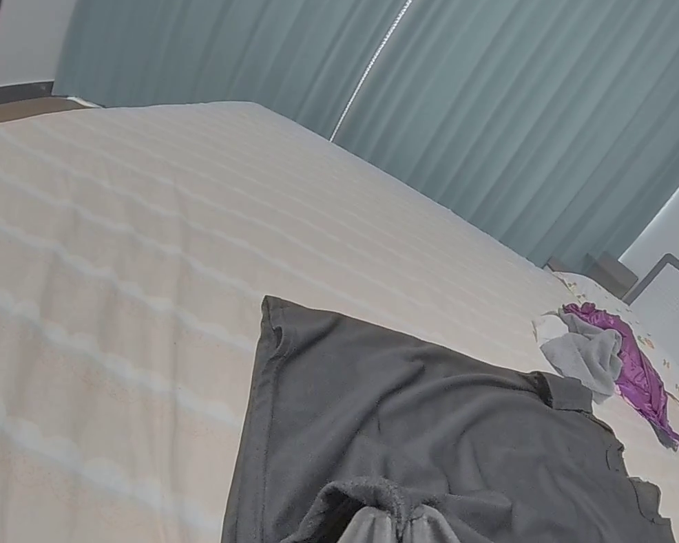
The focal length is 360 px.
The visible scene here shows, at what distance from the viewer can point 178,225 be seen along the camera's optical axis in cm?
42.0

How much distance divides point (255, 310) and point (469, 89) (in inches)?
62.25

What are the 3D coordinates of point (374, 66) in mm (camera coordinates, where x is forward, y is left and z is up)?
(1529, -133, 931)

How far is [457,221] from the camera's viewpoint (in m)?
1.324

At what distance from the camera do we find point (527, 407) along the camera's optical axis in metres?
0.418

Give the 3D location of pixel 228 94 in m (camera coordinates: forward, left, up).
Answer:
(1.679, 0.552, 0.863)

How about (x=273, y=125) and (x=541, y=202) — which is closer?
(x=273, y=125)

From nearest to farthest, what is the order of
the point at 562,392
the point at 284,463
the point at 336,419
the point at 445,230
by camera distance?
1. the point at 284,463
2. the point at 336,419
3. the point at 562,392
4. the point at 445,230

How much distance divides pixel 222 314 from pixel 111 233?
154mm

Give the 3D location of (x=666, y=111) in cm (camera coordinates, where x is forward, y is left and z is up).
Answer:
(131.6, -160.9, 90.9)

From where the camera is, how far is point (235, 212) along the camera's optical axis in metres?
0.514

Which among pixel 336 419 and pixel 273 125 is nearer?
pixel 336 419

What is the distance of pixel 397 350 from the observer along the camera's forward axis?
1.288ft

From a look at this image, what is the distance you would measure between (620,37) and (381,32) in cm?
112.4

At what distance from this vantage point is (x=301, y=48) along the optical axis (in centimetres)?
154.7

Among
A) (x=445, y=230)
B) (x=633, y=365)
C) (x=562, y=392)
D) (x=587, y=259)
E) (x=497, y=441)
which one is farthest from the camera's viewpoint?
(x=587, y=259)

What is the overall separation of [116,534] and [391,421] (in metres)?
0.231

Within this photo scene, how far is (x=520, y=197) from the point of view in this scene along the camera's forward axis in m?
1.668

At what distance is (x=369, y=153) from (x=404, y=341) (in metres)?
1.436

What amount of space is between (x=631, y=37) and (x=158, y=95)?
2.330 meters

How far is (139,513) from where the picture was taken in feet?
0.530

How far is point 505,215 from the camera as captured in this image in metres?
1.718

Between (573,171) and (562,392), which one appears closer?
(562,392)
